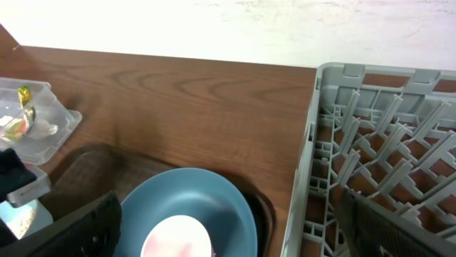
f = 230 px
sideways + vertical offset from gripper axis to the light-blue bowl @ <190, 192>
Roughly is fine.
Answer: left: 6 cm / down: 16 cm
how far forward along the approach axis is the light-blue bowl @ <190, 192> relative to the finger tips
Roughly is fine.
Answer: approximately 21 cm
